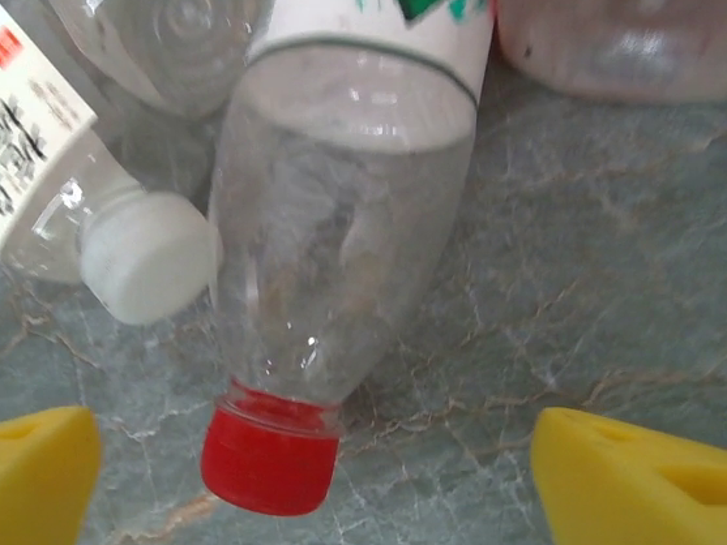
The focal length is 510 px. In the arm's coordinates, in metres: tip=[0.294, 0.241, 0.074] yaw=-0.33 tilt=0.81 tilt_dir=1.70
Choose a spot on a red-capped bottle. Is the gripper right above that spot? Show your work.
Red-capped bottle: at (336, 205)
Going straight down, the gripper lands at: (402, 409)
Gap right in the picture ≈ 0.000 m
Gap up in the picture ≈ 0.046 m
Picture right, in the arm's axes = (cos(yaw), sin(yaw)) = (cos(-0.33), sin(-0.33)) = (0.946, -0.324)
Picture up, in the arm's axes = (-sin(yaw), cos(yaw)) = (0.324, 0.946)
Move = gap right × picture right + gap up × picture up = 0.000 × (0.946, -0.324) + 0.046 × (0.324, 0.946) = (0.015, 0.044) m
Goal = tip + move = (0.294, 0.241) + (0.015, 0.044) = (0.309, 0.285) m
Length of the move = √(0.015² + 0.044²) = 0.046 m
Lined up (within 0.02 m)? 0.046 ≥ 0.02, so no
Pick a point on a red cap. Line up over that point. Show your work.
Red cap: at (272, 456)
Going straight down, the gripper lands at: (402, 409)
Gap right in the picture ≈ -0.017 m
Gap up in the picture ≈ -0.007 m
Picture right, in the arm's axes = (cos(yaw), sin(yaw)) = (cos(-0.33), sin(-0.33)) = (0.946, -0.324)
Picture up, in the arm's axes = (-sin(yaw), cos(yaw)) = (0.324, 0.946)
Move = gap right × picture right + gap up × picture up = -0.017 × (0.946, -0.324) + (-0.007) × (0.324, 0.946) = (-0.018, -0.001) m
Goal = tip + move = (0.294, 0.241) + (-0.018, -0.001) = (0.276, 0.240) m
Length of the move = √((-0.018)² + (-0.001)²) = 0.018 m
Lined up before moving (within 0.02 m)? 0.018 < 0.02, so yes
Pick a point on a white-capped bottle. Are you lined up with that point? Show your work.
White-capped bottle: at (16, 141)
Going straight down, the gripper lands at: (402, 409)
Gap right in the picture ≈ -0.106 m
Gap up in the picture ≈ 0.080 m
Picture right, in the arm's axes = (cos(yaw), sin(yaw)) = (cos(-0.33), sin(-0.33)) = (0.946, -0.324)
Picture up, in the arm's axes = (-sin(yaw), cos(yaw)) = (0.324, 0.946)
Move = gap right × picture right + gap up × picture up = -0.106 × (0.946, -0.324) + 0.080 × (0.324, 0.946) = (-0.074, 0.110) m
Goal = tip + move = (0.294, 0.241) + (-0.074, 0.110) = (0.220, 0.351) m
Length of the move = √((-0.074)² + 0.110²) = 0.133 m
Lined up (within 0.02 m)? 0.133 ≥ 0.02, so no
